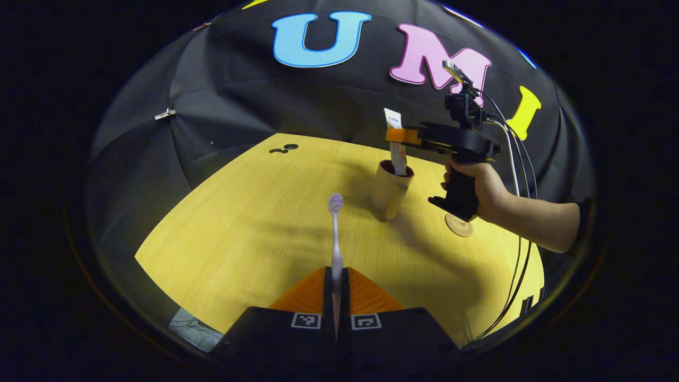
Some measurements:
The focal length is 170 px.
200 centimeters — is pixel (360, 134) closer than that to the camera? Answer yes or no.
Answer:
Yes.
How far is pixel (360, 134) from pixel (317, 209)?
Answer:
47.0 centimeters.
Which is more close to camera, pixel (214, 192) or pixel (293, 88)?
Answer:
Pixel (214, 192).
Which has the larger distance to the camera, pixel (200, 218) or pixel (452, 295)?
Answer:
Pixel (200, 218).
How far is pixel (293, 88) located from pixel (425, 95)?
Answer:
50.8 centimeters.
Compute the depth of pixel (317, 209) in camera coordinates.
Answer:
35.5 centimeters.
